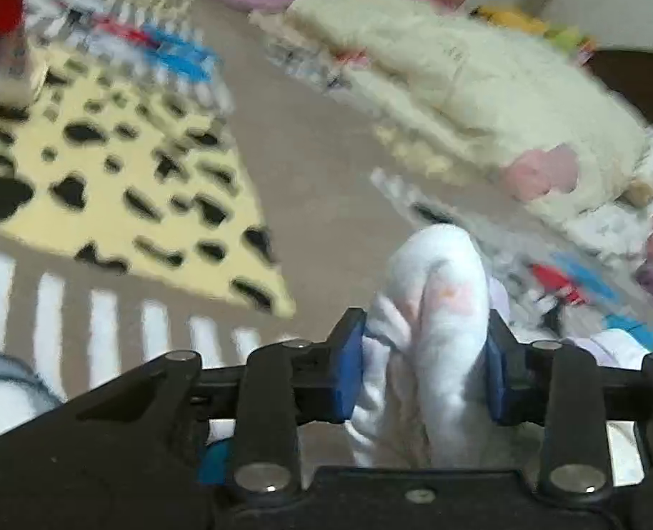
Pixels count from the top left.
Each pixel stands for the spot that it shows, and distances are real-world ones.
Q: How far apart, point to point, are the point at (397,478) and the point at (126,33)?
A: 58.4 centimetres
Q: Which sits in front relative to the camera, the point at (46,51) or the cream bedding at (491,96)?
A: The point at (46,51)
